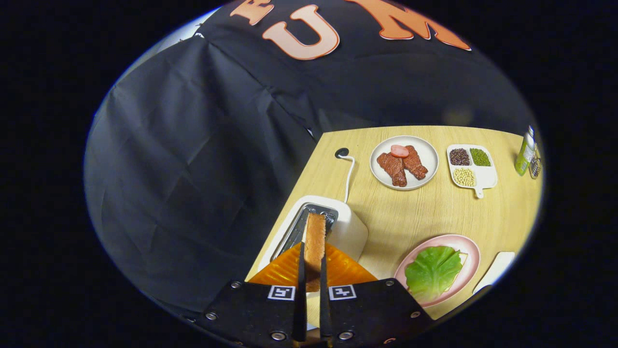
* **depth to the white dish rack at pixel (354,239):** No white dish rack in this image
* **white toaster position in the image:** (350,229)
* **round white plate in frame:** Yes
* **estimated depth of the pale wooden table at pixel (425,212):** 310 millimetres
